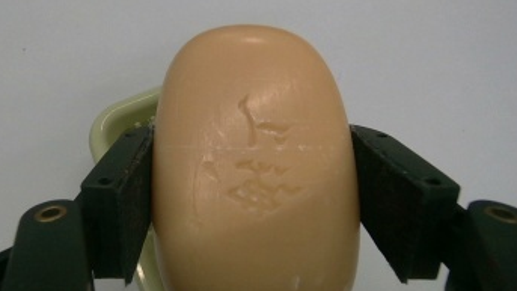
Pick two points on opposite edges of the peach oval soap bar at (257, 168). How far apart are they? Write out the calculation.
Actual size ≈ 5.1 cm
Endpoints: (154, 168), (353, 168)
Size in pixels = 353 - 154 = 199 px
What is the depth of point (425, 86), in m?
0.217
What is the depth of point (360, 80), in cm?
21.8
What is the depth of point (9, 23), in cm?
23.3
